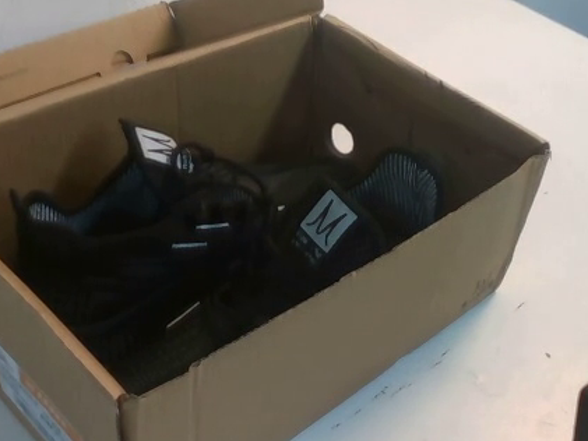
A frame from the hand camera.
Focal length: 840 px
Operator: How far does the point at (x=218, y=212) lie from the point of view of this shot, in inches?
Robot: 21.2 in.
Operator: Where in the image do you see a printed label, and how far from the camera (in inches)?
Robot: (x=48, y=417), 17.1 in
